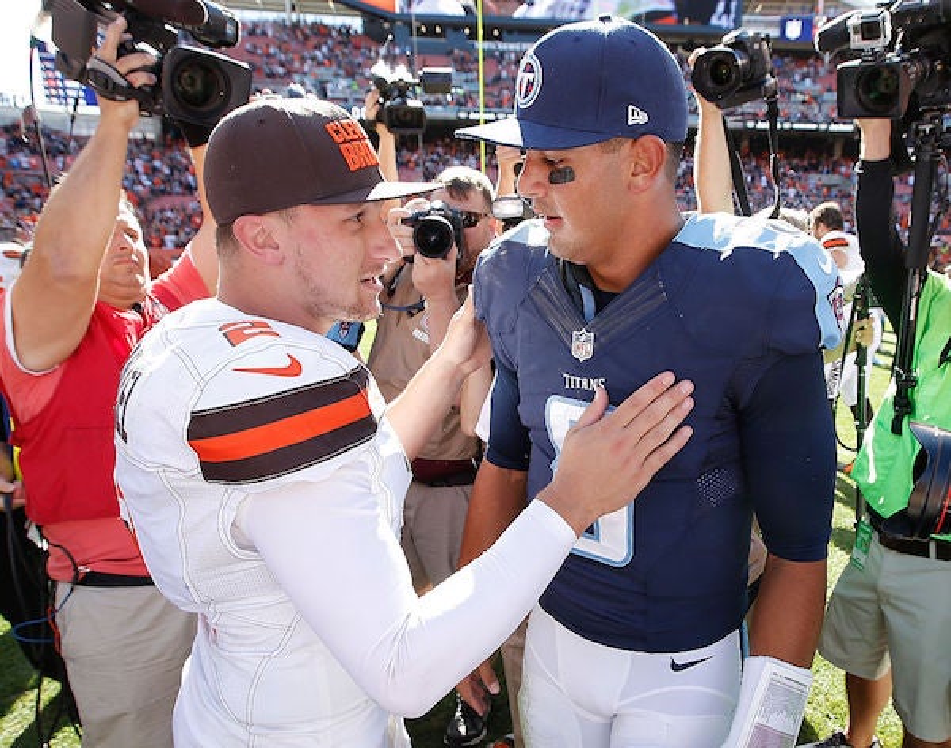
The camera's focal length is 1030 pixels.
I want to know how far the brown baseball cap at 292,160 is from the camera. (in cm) 112.0 cm
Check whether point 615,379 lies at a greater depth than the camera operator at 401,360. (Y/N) N
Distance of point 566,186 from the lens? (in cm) 126.6 cm
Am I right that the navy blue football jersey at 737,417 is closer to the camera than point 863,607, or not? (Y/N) Y
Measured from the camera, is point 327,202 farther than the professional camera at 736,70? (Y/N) N
